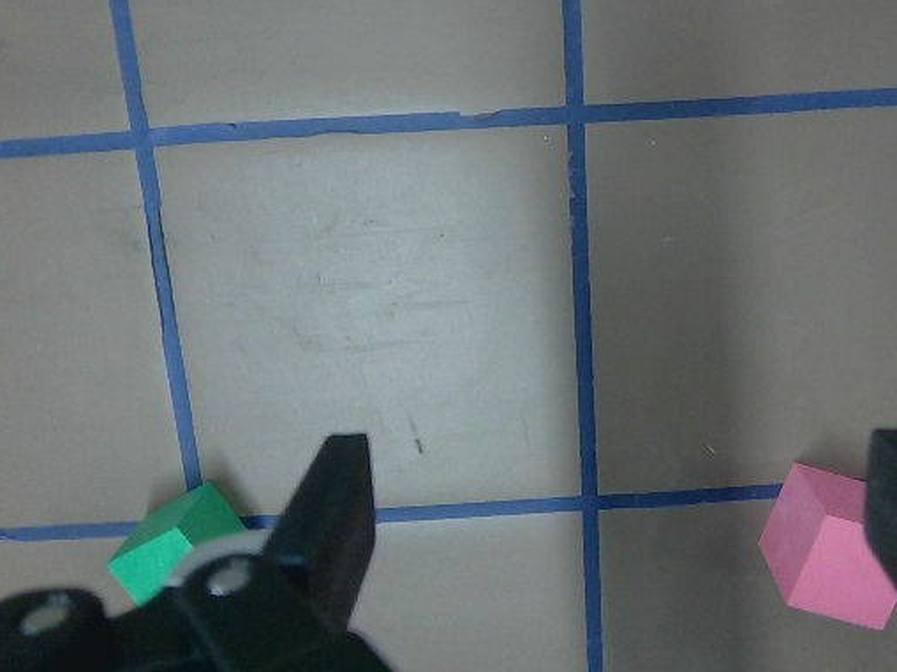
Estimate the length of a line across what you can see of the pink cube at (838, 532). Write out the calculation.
Real span: about 7.9 cm
Edges: (816, 613), (853, 480)
Span in pixels = sqrt((853 - 816)^2 + (613 - 480)^2) = 138 px
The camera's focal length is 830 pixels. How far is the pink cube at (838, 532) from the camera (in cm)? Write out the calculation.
Depth = focal length * real span / span in pixels = 830 * 7.9 / 138 = 47.5 cm
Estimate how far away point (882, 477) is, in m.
0.137
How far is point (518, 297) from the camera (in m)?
0.480
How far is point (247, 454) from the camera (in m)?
0.497
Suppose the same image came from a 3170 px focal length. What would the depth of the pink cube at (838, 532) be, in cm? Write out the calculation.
Depth = focal length * real span / span in pixels = 3170 * 7.9 / 138 = 181.5 cm
